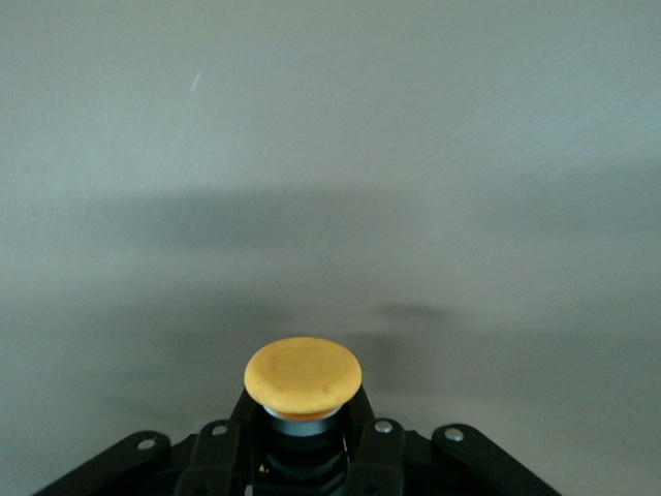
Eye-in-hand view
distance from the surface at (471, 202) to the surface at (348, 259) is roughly 6.7 cm
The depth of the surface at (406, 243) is 20.0 cm.
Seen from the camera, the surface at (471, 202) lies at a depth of 19.2 cm.
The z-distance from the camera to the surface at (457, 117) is 18.6 cm.
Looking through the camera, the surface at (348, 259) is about 20.7 cm away.
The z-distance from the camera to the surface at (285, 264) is 21.2 cm.
